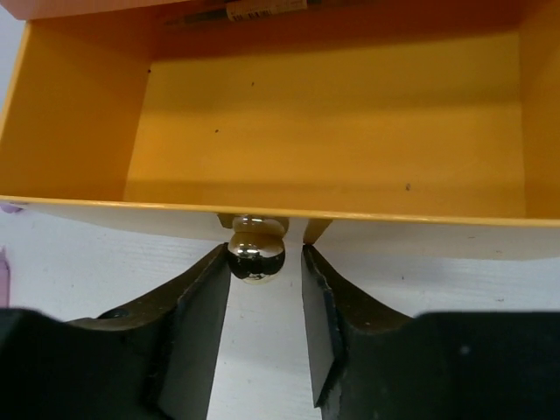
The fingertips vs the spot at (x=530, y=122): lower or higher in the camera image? Lower
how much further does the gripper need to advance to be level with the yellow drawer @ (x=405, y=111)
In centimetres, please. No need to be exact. 6 cm
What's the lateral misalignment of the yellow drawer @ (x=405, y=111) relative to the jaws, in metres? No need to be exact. Right 0.07 m
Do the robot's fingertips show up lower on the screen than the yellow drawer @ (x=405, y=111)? Yes
